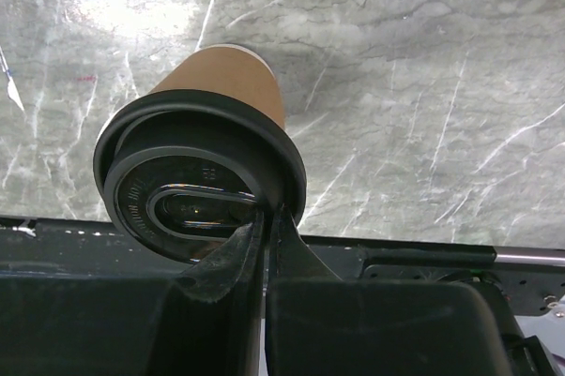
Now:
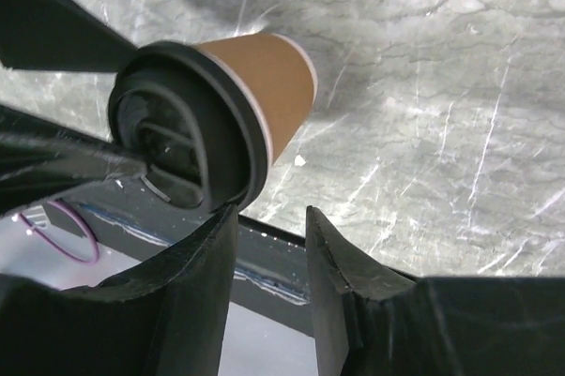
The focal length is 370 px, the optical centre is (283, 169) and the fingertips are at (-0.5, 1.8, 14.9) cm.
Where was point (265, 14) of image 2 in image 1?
[235, 22]
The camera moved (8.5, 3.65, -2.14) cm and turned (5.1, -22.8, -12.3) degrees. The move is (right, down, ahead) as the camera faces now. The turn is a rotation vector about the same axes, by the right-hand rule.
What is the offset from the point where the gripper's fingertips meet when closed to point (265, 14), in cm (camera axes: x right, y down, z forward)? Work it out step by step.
In image 1: (235, 22)
Lens distortion: small
Corrected for the turn = (235, 22) rotated by (-5.1, 22.8, 12.3) degrees = (413, 63)
Disparity in x = 413 - 265 = 148 px
Pixels from centre = 413 - 283 = 130 px
Depth = (focal length * move right - pixels from centre * move ahead) / disparity = (370 * 8.5 - 130 * (-2.14)) / 148 = (3145 - (-278.2)) / 148 = 3423.2 / 148 = 23.1 cm
Right of the camera = (x - centre x) * depth / focal length = (265 - 283) * 23.1 / 370 = -1.1 cm
Down from the camera = (y - centre y) * depth / focal length = (14 - 169) * 23.1 / 370 = -9.7 cm
From the fingertips = (right, down, depth) - fingertips = (-1.1, -9.7, 23.1) - (-0.5, 1.8, 14.9) = (-0.6, -11.5, 8.2) cm
Between the fingers? no
